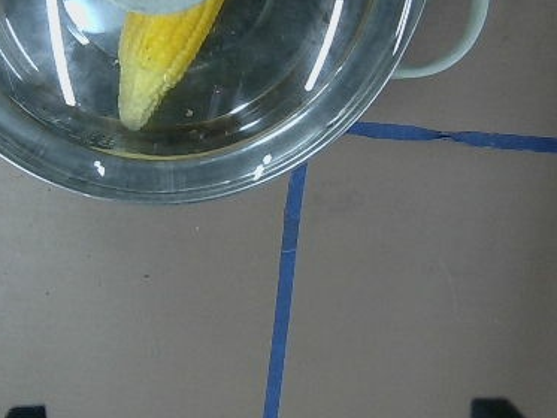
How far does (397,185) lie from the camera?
0.466 m

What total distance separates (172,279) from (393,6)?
0.777 feet

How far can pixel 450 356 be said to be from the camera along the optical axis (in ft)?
1.628

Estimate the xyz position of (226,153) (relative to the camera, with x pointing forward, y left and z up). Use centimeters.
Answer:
(32.4, 2.4, 2.6)

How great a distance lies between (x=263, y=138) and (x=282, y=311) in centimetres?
18.2

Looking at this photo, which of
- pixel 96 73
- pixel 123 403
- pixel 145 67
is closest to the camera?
pixel 145 67

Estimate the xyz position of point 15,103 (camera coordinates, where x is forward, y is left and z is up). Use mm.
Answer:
(313, 123, 49)

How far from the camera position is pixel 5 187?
0.436 metres

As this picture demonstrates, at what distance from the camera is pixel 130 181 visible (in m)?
0.316

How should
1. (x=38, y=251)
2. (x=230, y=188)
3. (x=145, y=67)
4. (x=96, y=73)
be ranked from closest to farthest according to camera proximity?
(x=230, y=188) → (x=145, y=67) → (x=96, y=73) → (x=38, y=251)

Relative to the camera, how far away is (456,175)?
0.469 m

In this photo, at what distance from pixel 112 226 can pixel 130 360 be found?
0.094 meters

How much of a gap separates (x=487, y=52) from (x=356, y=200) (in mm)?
125

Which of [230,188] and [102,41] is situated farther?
[102,41]

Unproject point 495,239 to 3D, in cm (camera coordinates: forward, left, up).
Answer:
(48.2, -14.3, -2.0)

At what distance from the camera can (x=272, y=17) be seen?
0.398 m

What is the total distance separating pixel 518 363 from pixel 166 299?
0.806 ft

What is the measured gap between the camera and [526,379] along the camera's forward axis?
507 millimetres

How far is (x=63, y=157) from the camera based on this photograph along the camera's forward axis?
31.3 cm

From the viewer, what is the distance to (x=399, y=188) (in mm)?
467

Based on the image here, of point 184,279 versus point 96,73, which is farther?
point 184,279

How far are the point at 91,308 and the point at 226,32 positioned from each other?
8.01 inches

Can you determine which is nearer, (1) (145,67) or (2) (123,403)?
(1) (145,67)
